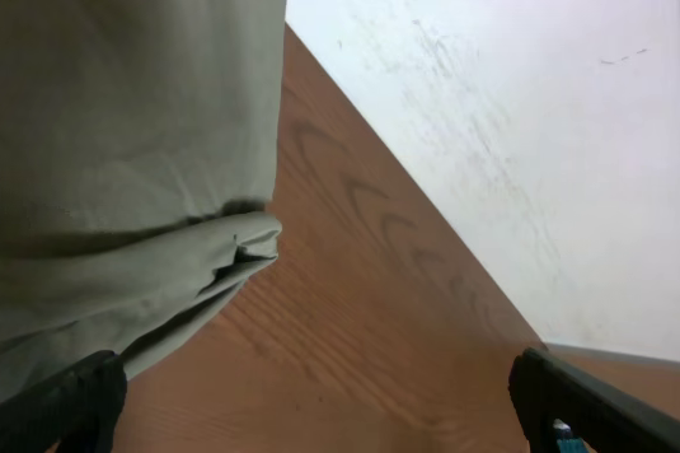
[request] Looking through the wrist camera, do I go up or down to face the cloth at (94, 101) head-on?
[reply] up
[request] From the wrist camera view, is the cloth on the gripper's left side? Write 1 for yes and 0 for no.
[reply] 1
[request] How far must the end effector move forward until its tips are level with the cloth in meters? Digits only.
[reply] 0.143
